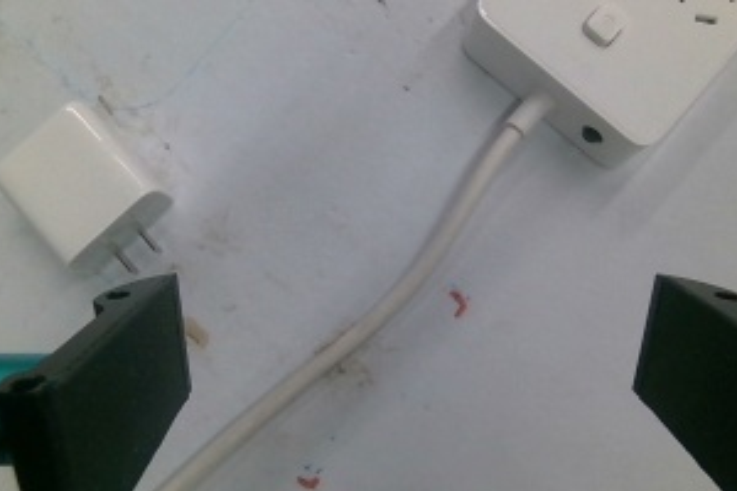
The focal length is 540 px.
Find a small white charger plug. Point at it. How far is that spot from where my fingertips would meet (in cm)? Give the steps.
Where the fingertips would meet: at (409, 330), depth ≈ 11.4 cm
Small white charger plug: at (84, 185), depth ≈ 20.1 cm
Forward = object depth − fingertip depth = 20.1 − 11.4 = 8.7 cm
Right of the fingertips ≈ -11.5 cm
Down from the fingertips ≈ -4.9 cm
Total distance = √(forward² + right² + down²) = √(8.7² + (-11.5)² + (-4.9)²) = 15.2 cm
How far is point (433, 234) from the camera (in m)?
0.223
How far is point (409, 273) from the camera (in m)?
0.221
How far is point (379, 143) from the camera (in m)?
0.225
